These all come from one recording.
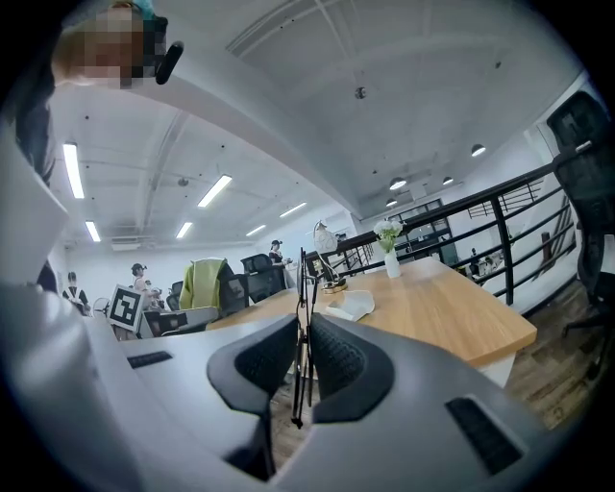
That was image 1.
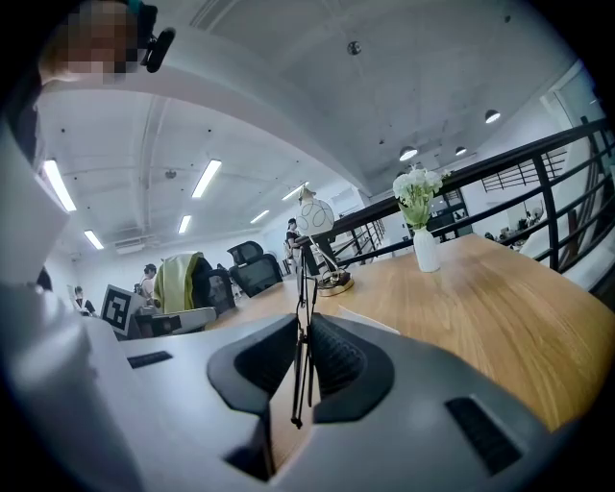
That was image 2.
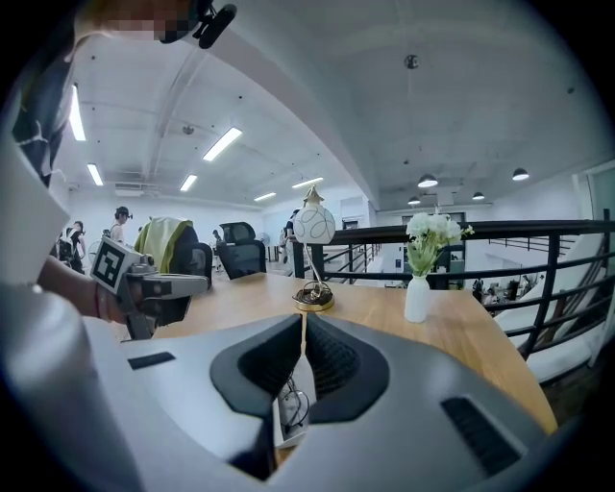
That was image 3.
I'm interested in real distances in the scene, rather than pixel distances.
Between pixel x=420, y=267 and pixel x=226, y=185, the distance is 6.6 m.
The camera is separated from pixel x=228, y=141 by 2.1 m.
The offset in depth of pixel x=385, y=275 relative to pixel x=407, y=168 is -3.1 m.
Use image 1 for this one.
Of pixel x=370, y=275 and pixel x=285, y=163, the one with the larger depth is pixel x=285, y=163.
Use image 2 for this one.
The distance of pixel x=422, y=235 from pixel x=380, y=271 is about 0.2 m.
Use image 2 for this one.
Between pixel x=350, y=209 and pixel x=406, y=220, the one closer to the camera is pixel x=406, y=220.
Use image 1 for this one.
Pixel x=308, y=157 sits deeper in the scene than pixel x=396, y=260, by 1.3 m.
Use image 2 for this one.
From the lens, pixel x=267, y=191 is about 5.5 m away.
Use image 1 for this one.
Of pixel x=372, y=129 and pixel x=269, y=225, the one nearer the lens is pixel x=372, y=129.
